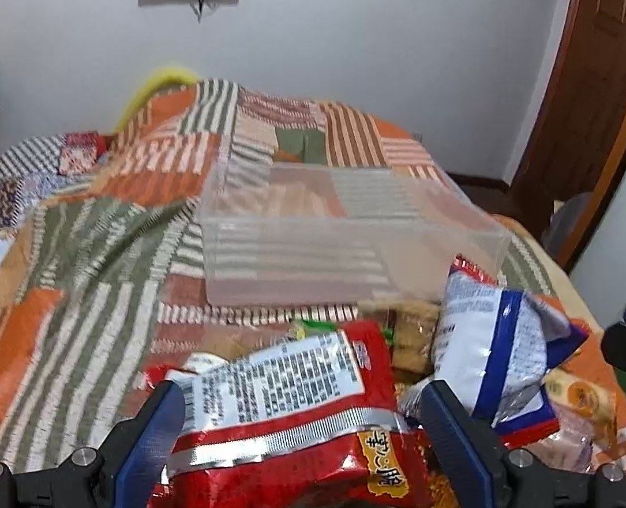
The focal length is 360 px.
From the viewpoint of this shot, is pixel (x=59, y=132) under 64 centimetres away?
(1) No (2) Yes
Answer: (1) No
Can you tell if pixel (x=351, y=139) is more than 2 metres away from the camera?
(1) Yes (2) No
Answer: (2) No
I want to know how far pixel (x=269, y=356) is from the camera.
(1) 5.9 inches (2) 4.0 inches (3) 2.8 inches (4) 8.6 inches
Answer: (1) 5.9 inches
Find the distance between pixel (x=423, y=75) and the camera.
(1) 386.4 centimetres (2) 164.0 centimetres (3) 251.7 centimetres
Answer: (2) 164.0 centimetres
